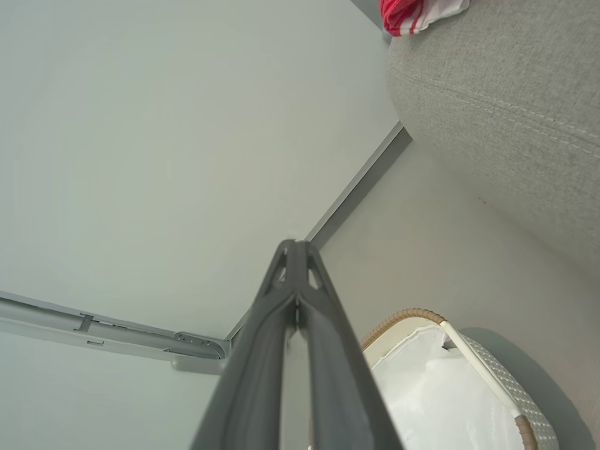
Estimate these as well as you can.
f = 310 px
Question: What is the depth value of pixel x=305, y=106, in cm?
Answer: approx. 63.2 cm

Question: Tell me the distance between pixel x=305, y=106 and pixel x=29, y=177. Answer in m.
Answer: approx. 0.577 m

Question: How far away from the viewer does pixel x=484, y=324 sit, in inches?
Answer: approx. 18.6 in

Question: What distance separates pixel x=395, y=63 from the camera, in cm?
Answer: approx. 34.0 cm

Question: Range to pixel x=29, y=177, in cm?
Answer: approx. 57.8 cm

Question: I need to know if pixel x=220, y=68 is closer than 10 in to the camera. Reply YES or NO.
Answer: NO

